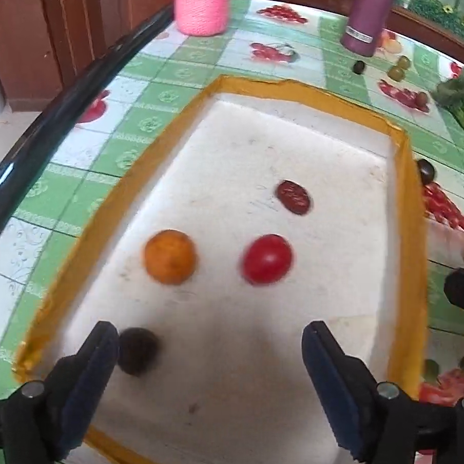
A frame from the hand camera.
Judging by the image, how wide do you think the tomato at <269, 258> is? Approximately 3 cm
What distance separates the tomato at <269, 258> from the larger orange at <169, 253>? Approximately 6 cm
How far should the jaws open to grab the larger orange at <169, 253>? Approximately 3 cm
